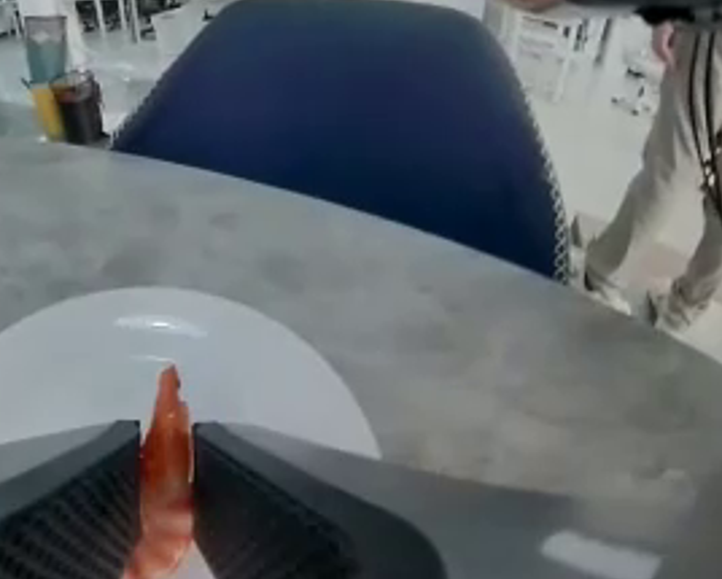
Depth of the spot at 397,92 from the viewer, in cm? Approximately 33.0 cm.
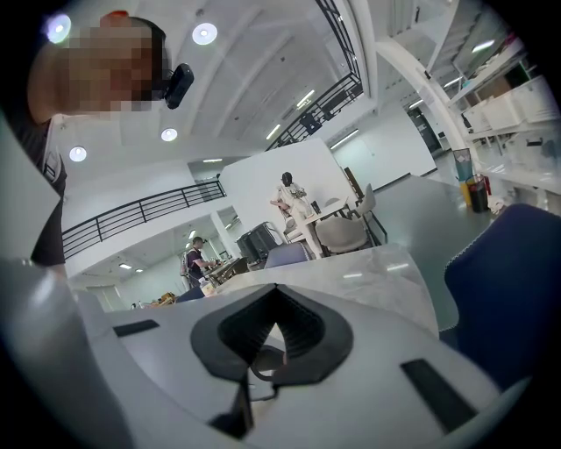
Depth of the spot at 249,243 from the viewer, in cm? Approximately 420.1 cm.
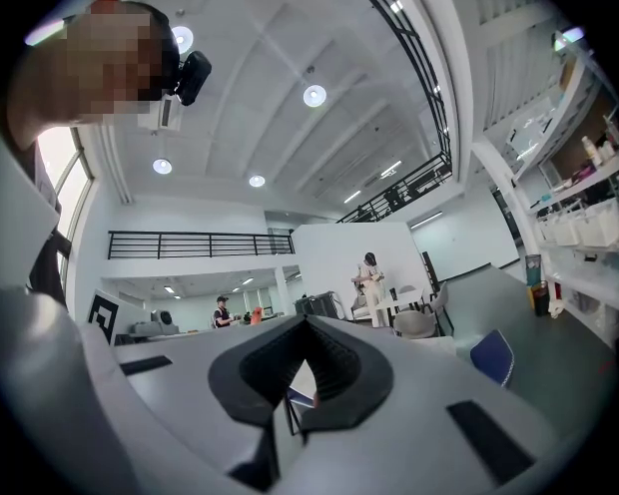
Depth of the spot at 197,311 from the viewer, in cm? Approximately 671.6 cm.
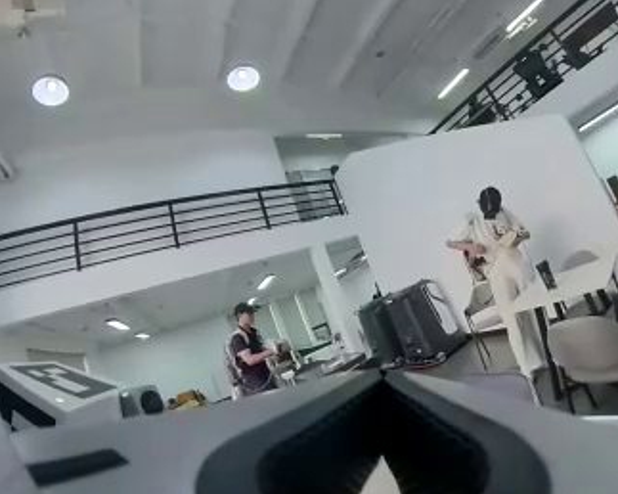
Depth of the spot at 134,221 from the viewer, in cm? Approximately 460.8 cm.
